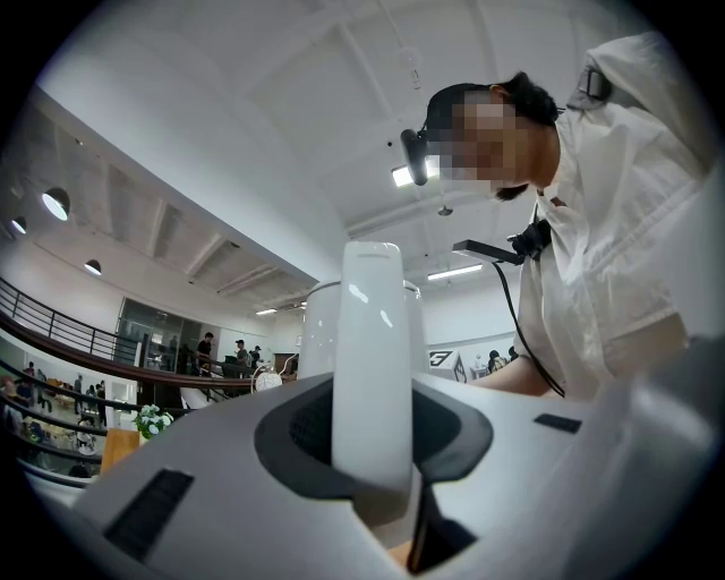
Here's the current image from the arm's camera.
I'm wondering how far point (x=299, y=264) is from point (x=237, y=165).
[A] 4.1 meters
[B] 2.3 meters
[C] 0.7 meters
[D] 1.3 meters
D
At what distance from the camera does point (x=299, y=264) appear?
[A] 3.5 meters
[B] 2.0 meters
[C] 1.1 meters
B
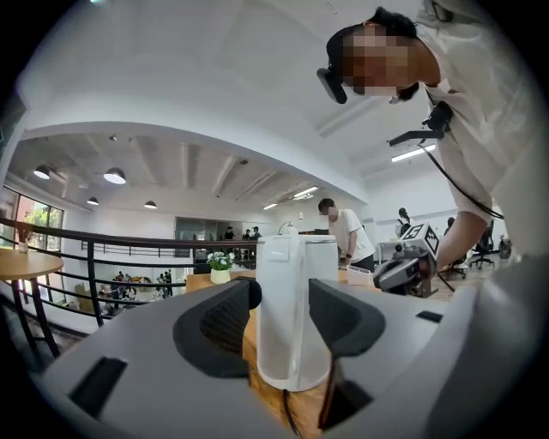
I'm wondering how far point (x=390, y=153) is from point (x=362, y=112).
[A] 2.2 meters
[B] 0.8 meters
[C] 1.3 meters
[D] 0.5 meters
A
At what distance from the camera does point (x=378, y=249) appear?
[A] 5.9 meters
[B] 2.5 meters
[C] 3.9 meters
C
